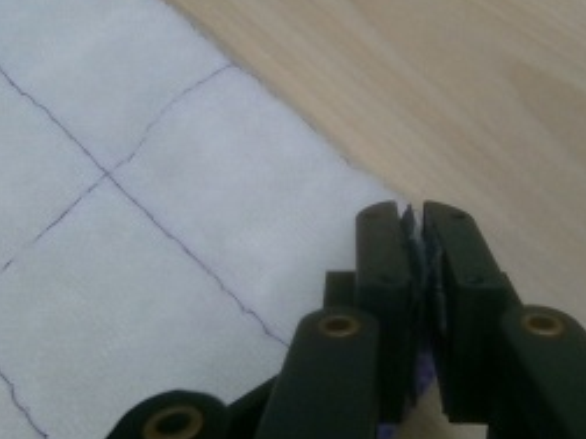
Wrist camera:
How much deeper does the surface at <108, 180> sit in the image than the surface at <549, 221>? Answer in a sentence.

How much farther the surface at <108, 180> is than the surface at <549, 221> from the camera: 28 millimeters.

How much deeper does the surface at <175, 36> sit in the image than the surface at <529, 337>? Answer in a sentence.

How much farther the surface at <175, 36> is than the surface at <529, 337> from the camera: 97 millimeters.

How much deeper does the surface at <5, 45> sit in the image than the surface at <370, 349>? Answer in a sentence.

How much farther the surface at <5, 45> is than the surface at <370, 349> from the camera: 105 millimeters.

